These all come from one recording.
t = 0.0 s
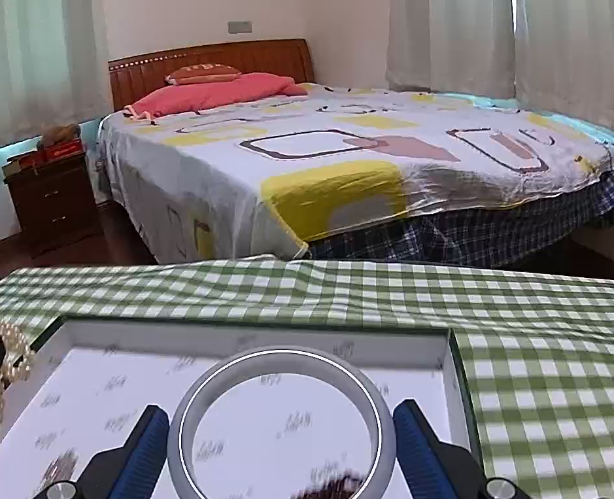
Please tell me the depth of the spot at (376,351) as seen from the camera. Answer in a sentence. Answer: Seen from the camera, the spot at (376,351) lies at a depth of 28cm.
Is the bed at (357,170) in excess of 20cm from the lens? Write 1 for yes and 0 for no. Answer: 1
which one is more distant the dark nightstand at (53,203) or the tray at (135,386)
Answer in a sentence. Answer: Given the dark nightstand at (53,203) and the tray at (135,386), the farther one from the lens is the dark nightstand.
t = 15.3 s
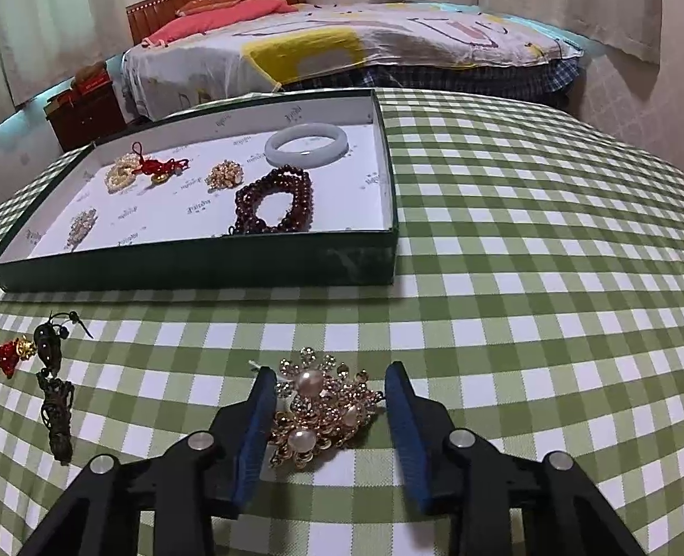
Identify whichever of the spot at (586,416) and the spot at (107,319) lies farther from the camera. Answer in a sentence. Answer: From the camera's viewpoint, the farther of the spot at (586,416) and the spot at (107,319) is the spot at (107,319).
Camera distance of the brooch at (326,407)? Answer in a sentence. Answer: The brooch at (326,407) sits 11cm from the camera.
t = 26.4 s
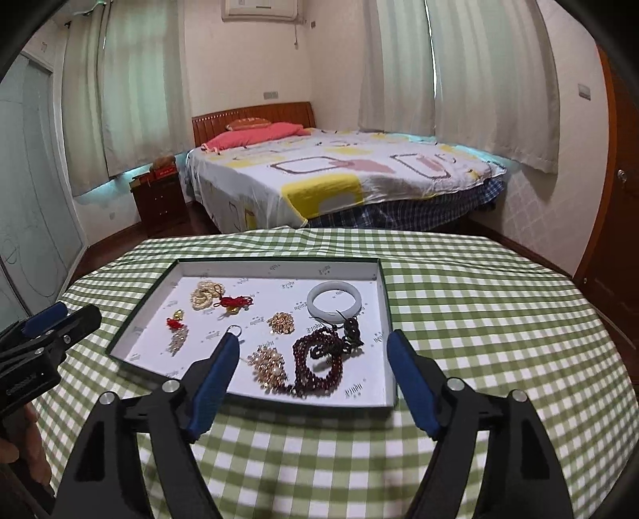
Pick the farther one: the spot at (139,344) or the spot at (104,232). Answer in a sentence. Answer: Of the spot at (139,344) and the spot at (104,232), the one with the larger depth is the spot at (104,232).
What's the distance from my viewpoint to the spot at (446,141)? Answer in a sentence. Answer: From the look of it, the spot at (446,141) is 130cm from the camera.
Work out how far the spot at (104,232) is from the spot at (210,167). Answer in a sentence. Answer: Going straight from the spot at (104,232) to the spot at (210,167) covers 170cm.
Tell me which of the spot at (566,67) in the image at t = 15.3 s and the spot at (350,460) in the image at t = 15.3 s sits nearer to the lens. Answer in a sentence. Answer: When the spot at (566,67) in the image at t = 15.3 s and the spot at (350,460) in the image at t = 15.3 s are compared by distance to the camera, the closer is the spot at (350,460) in the image at t = 15.3 s.
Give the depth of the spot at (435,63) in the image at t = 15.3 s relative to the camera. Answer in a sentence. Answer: From the lens, the spot at (435,63) in the image at t = 15.3 s is about 63cm away.
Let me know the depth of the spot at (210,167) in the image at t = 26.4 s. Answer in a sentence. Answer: Measured from the camera, the spot at (210,167) in the image at t = 26.4 s is 113cm away.
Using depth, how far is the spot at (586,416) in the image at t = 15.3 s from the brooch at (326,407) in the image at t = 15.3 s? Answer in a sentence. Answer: Going straight from the spot at (586,416) in the image at t = 15.3 s to the brooch at (326,407) in the image at t = 15.3 s covers 11cm.
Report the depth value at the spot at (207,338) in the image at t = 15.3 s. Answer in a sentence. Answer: From where the picture was taken, the spot at (207,338) in the image at t = 15.3 s is about 15cm away.
